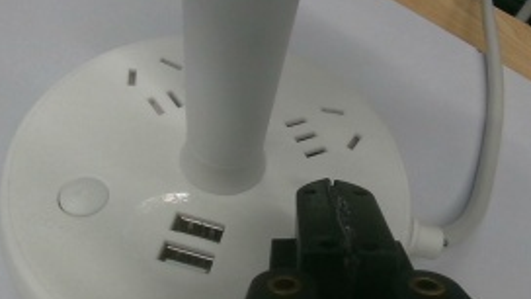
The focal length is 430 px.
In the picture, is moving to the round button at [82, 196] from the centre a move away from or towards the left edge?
Towards.
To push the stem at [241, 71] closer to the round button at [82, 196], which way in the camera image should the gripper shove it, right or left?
Left.
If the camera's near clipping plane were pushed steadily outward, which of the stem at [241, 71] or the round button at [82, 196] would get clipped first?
The stem.
